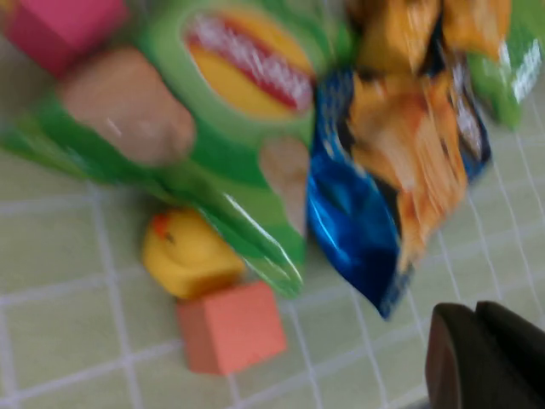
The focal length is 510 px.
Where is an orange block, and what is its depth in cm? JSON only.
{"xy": [230, 328], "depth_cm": 23.7}
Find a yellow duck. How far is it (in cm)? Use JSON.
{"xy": [189, 253], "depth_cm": 23.6}
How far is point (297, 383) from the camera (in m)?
0.290
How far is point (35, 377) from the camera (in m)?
0.222
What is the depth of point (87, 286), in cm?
24.2
